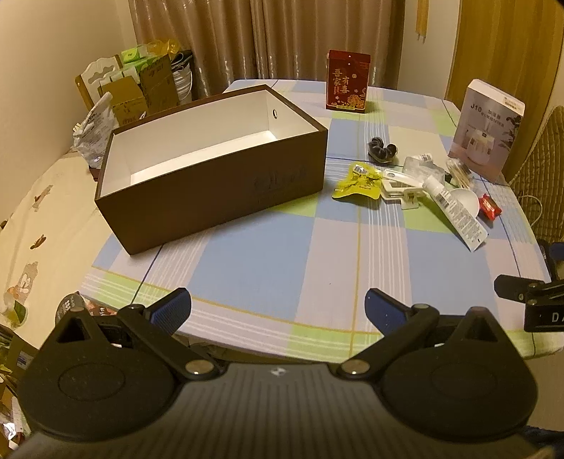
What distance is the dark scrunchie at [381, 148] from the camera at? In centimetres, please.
48.5

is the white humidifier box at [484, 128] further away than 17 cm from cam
yes

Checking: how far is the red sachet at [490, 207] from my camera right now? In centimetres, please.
37.5

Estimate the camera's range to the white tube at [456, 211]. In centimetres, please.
36.2

